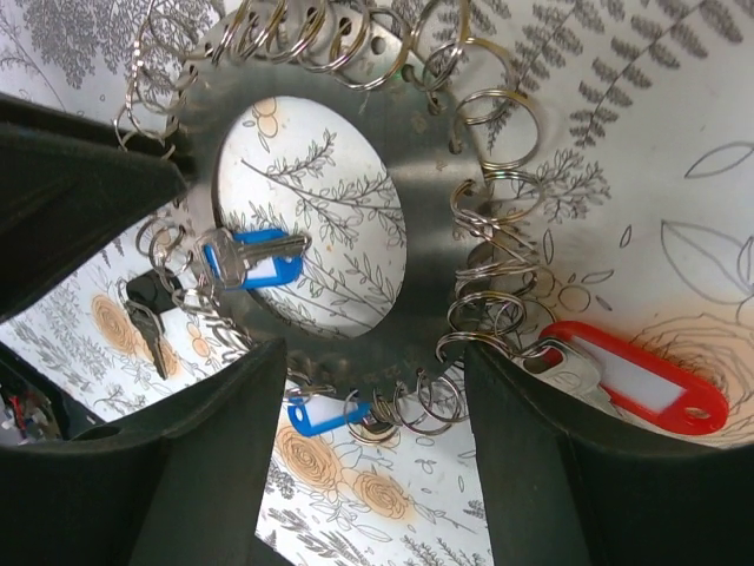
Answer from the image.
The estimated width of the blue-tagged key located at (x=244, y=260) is 23 millimeters.
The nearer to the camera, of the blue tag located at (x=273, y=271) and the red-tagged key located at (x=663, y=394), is the red-tagged key.
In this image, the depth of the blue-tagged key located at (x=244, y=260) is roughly 178 millimeters.
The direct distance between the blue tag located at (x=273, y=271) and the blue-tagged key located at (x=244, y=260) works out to 13 millimeters.
